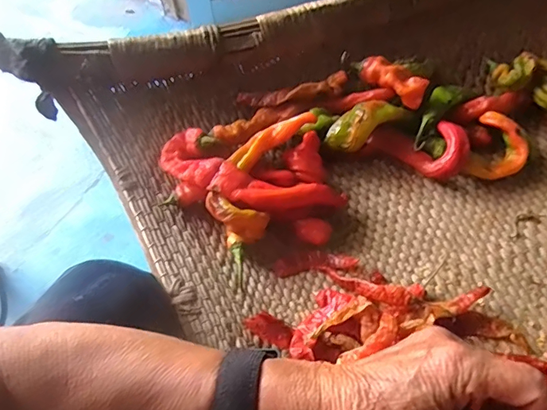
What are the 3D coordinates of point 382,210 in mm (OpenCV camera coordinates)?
(107, 5, 455)

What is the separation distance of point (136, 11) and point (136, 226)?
1.018 m

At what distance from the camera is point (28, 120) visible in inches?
50.08

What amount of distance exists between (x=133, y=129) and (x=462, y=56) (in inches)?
14.92

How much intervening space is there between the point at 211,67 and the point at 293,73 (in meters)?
0.092

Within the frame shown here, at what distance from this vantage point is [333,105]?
48.0cm

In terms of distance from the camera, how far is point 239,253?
16.08 inches

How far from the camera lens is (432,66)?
0.490m

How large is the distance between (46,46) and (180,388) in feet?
1.108

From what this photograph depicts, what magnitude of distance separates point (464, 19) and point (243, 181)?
32.1 cm

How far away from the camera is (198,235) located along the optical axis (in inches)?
16.72

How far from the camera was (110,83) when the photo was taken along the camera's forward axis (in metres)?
0.447

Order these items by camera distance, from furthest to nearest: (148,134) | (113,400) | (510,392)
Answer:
1. (148,134)
2. (113,400)
3. (510,392)

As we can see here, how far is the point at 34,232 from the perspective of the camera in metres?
0.906

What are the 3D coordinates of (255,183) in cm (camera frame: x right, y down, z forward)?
(-1.6, -2.0, 41.4)

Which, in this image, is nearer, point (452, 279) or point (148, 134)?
point (452, 279)

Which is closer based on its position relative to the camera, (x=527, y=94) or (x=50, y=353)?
(x=50, y=353)

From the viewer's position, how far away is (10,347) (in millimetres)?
256

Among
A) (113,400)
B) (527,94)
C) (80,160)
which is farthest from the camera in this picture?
(80,160)

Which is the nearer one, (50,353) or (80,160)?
(50,353)

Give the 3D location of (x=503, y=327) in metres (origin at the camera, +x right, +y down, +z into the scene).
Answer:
(0.192, 0.103, 0.385)

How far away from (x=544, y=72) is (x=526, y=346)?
30.0 cm

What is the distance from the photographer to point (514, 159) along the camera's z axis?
0.463 metres
